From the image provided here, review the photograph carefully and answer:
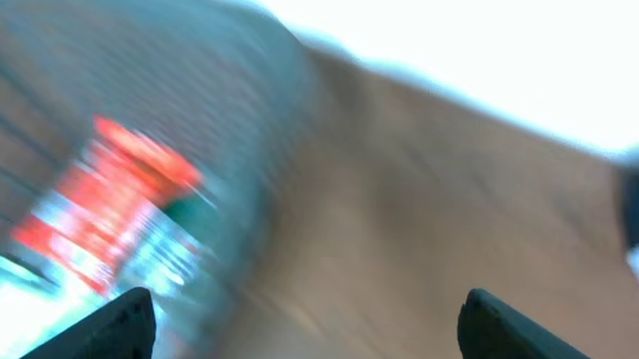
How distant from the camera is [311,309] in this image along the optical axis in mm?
454

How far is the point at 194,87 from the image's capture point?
1.839 ft

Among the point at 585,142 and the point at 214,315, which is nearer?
the point at 214,315

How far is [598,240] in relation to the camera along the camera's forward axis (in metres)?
0.494

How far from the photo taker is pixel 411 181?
517mm

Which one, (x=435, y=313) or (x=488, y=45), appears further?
(x=488, y=45)

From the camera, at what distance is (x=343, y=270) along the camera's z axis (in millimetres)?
471

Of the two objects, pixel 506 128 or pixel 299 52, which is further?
pixel 299 52

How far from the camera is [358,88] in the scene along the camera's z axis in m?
0.570

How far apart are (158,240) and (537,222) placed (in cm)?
42.7

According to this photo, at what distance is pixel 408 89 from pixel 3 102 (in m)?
0.458

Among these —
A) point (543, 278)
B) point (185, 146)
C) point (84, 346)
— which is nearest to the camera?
point (84, 346)

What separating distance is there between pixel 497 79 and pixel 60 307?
0.550 meters

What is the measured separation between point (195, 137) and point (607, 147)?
526mm

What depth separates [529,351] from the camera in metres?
0.070

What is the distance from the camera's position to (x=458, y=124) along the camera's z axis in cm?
55.1

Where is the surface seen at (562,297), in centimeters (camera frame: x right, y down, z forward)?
(26.3, 12.8, 46.7)

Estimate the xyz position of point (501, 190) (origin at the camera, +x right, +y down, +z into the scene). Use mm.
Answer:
(219, 13, 516)

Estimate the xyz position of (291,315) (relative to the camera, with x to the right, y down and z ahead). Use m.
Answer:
(-0.030, 0.144, 0.450)

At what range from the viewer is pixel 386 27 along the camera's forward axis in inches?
20.97

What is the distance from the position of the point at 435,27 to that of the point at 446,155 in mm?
156

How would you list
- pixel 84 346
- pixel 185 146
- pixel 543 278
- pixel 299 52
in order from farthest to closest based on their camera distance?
pixel 299 52 > pixel 185 146 > pixel 543 278 > pixel 84 346

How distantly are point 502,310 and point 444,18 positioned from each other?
46.7 cm
